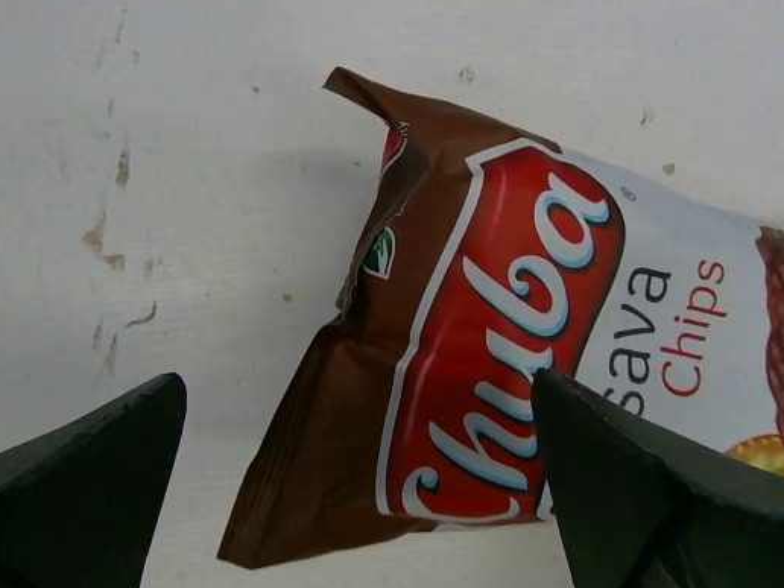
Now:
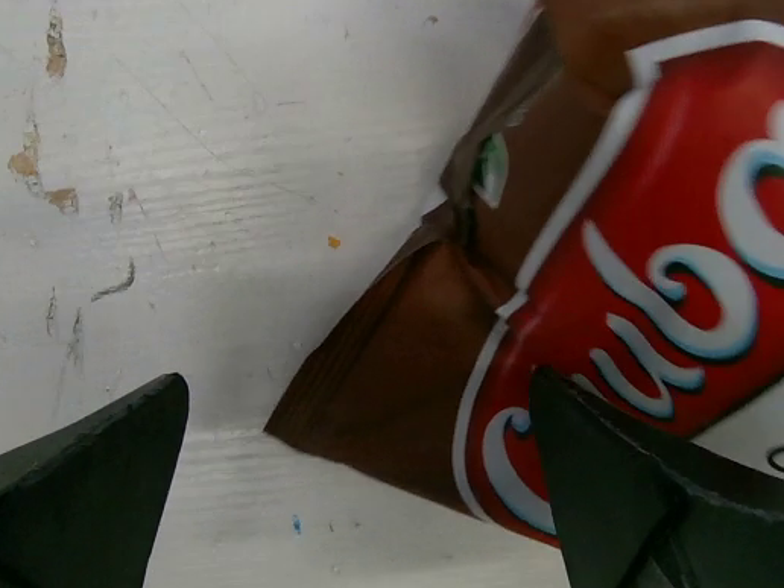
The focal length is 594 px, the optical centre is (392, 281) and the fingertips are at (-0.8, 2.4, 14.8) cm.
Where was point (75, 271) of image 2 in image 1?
[117, 307]
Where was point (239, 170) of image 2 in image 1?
[229, 249]
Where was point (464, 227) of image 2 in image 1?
[357, 310]
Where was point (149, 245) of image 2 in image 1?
[167, 293]
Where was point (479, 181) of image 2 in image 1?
[372, 266]
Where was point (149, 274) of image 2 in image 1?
[165, 312]
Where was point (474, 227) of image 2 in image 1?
[367, 305]
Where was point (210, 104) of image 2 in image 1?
[215, 207]
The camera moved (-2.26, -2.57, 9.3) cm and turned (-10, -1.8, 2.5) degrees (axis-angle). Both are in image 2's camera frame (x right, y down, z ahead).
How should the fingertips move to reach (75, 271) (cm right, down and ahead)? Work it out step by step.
Same point in image 1: (117, 307)
Lens distortion: small
With the camera's turn undone = (117, 307) rotated by (10, 1.8, -2.5) degrees = (137, 215)
Disparity in x = 137 - 75 = 62 px
Pixels from centre = 137 - 392 = -255 px
Depth = (focal length * move right - pixels from centre * move ahead) / disparity = (594 * (-2.26) - (-255) * 9.3) / 62 = (-1342.44 - (-2371.5)) / 62 = 1029.06 / 62 = 16.6 cm
Right of the camera = (x - centre x) * depth / focal length = (75 - 392) * 16.6 / 594 = -8.9 cm
Down from the camera = (y - centre y) * depth / focal length = (271 - 281) * 16.6 / 594 = -0.3 cm
From the fingertips = (right, down, depth) - fingertips = (-8.9, -0.3, 16.6) - (-0.8, 2.4, 14.8) = (-8.1, -2.7, 1.8) cm
Would closing now pinch that exact spot? no
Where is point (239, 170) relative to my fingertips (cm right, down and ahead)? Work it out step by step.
Same point in image 1: (229, 249)
Lens distortion: small
With the camera's turn undone = (229, 249) rotated by (10, 1.8, -2.5) degrees = (242, 151)
Disparity in y = 151 - 170 = -19 px
Pixels from centre = 151 - 281 = -130 px
Depth = (focal length * move down - pixels from centre * move ahead) / disparity = (594 * (-2.57) - (-130) * 9.3) / (-19) = (-1526.58 - (-1209)) / (-19) = -317.58 / (-19) = 16.7 cm
Right of the camera = (x - centre x) * depth / focal length = (239 - 392) * 16.7 / 594 = -4.3 cm
Down from the camera = (y - centre y) * depth / focal length = (170 - 281) * 16.7 / 594 = -3.1 cm
From the fingertips = (right, down, depth) - fingertips = (-4.3, -3.1, 16.7) - (-0.8, 2.4, 14.8) = (-3.5, -5.5, 1.9) cm
Would closing now pinch that exact spot? no
